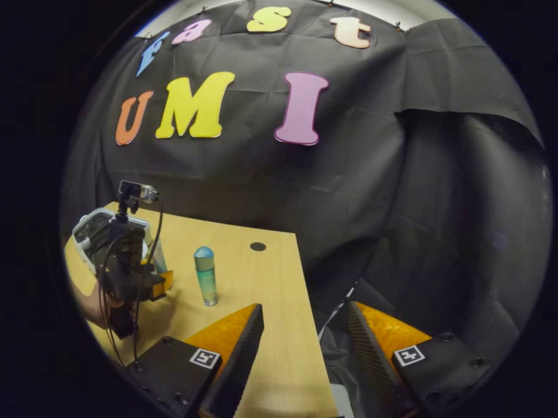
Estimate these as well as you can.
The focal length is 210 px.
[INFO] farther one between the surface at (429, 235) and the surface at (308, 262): the surface at (308, 262)
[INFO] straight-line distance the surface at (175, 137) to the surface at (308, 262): 790 millimetres
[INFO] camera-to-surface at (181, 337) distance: 258 millimetres
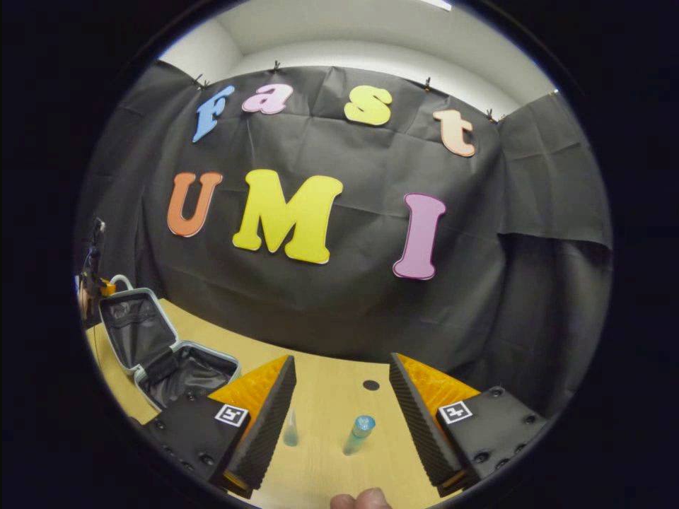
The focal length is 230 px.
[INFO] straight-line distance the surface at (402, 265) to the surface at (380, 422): 512 millimetres
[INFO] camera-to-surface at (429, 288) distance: 690 millimetres
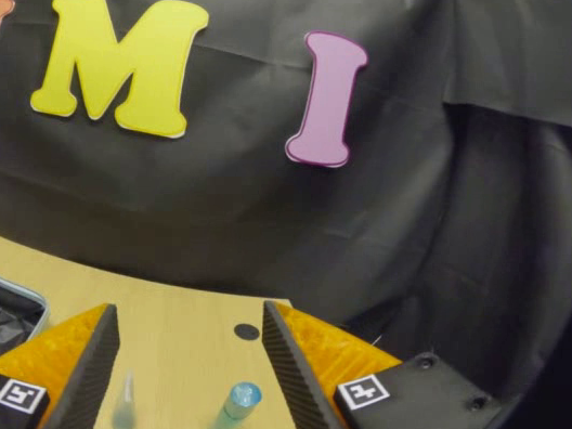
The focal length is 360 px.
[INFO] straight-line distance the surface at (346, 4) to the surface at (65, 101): 668 millimetres
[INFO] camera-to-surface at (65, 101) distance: 543 millimetres
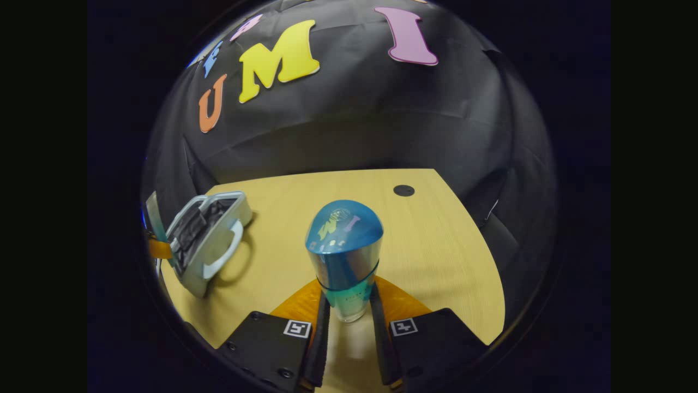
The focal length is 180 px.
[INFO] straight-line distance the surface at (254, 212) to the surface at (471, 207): 712 millimetres
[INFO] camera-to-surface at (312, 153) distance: 508 millimetres
